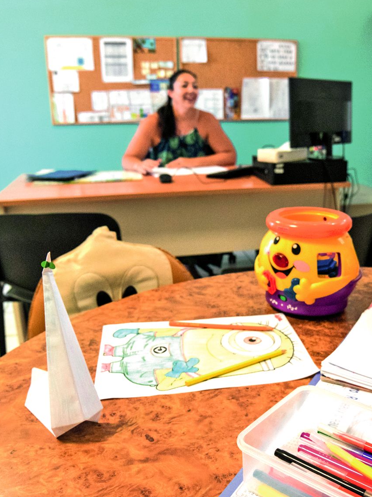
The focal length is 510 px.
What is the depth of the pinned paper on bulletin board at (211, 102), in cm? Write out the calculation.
Edge pixels: (219, 88), (219, 120)
True size across the line of sight ≈ 24.2 cm
Size in the image = 120 - 88 = 32 px
Depth = focal length · true size / size in the image = 510 · 24.2 / 32 = 385.7 cm
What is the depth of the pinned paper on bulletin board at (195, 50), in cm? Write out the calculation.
Edge pixels: (180, 50), (207, 50)
True size across the line of sight ≈ 19.9 cm
Size in the image = 207 - 180 = 27 px
Depth = focal length · true size / size in the image = 510 · 19.9 / 27 = 375.9 cm
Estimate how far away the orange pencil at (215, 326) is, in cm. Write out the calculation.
Edge pixels: (169, 323), (273, 329)
True size across the line of sight ≈ 17.1 cm
Size in the image = √((273 - 169)² + (329 - 323)²) = 104 px
Depth = focal length · true size / size in the image = 510 · 17.1 / 104 = 83.9 cm
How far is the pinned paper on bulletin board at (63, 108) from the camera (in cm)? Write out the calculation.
Edge pixels: (63, 92), (63, 123)
True size across the line of sight ≈ 22.1 cm
Size in the image = 123 - 92 = 31 px
Depth = focal length · true size / size in the image = 510 · 22.1 / 31 = 363.6 cm
